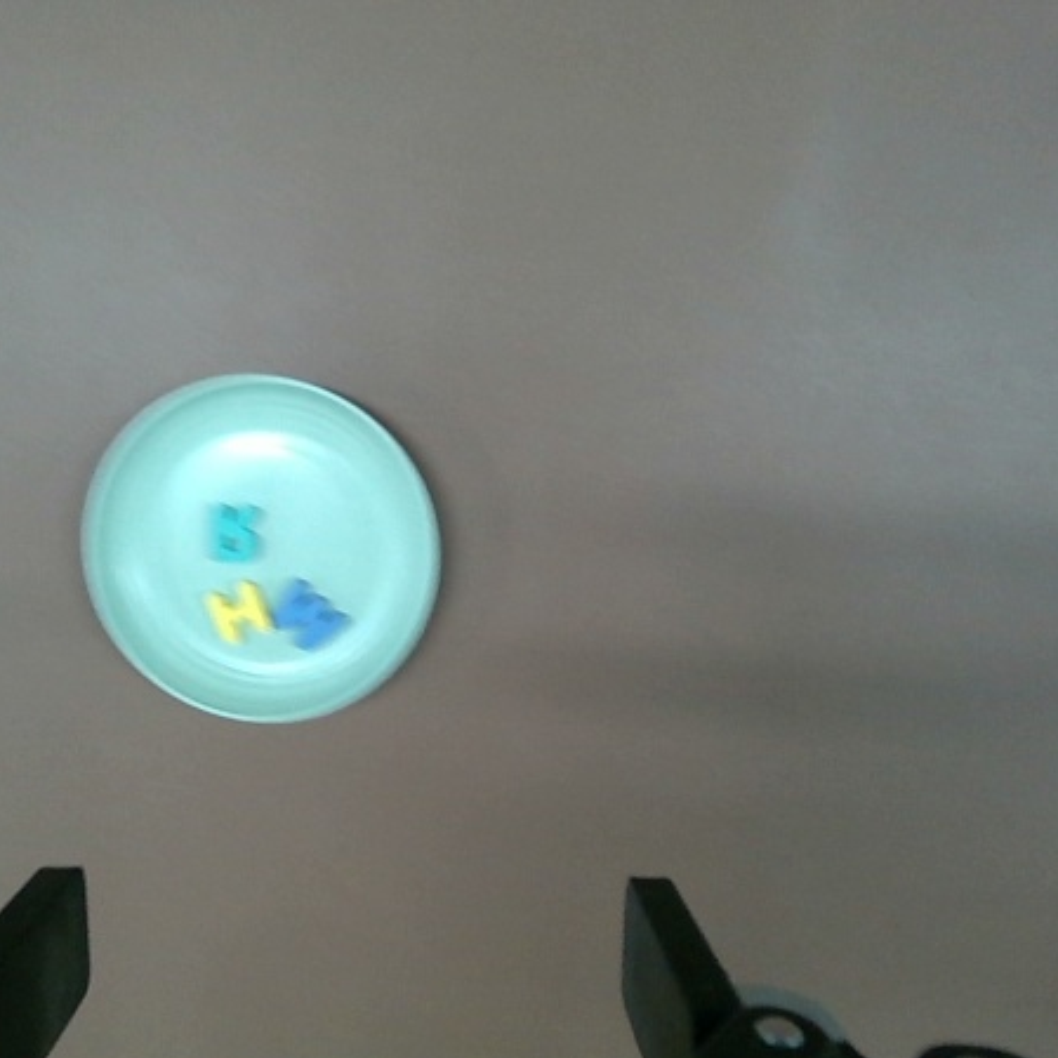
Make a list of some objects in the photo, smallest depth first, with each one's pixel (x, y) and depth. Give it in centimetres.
turquoise plate: [258, 547]; 53.8 cm
blue letter: [302, 609]; 54.1 cm

